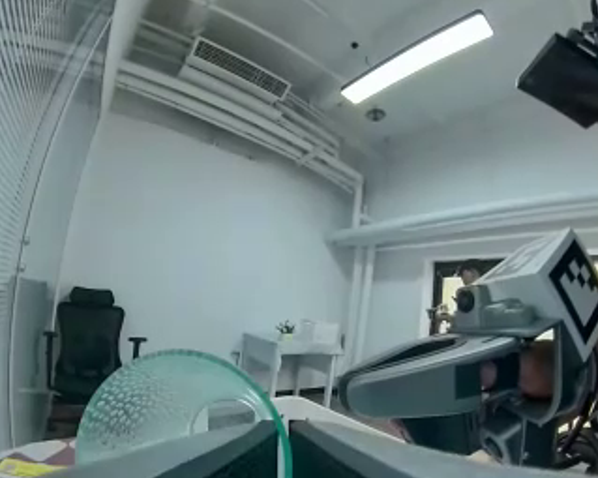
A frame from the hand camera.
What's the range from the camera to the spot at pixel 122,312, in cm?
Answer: About 197.2 cm.
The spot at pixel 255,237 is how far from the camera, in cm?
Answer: Its depth is about 301.1 cm.
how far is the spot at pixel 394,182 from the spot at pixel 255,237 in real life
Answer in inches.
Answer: Somewhere around 72.3 in.
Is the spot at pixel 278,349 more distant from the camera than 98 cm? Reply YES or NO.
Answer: YES
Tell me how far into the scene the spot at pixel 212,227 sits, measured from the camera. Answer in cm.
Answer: Approximately 272.1 cm.
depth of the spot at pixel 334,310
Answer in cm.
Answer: 360.2 cm or so.
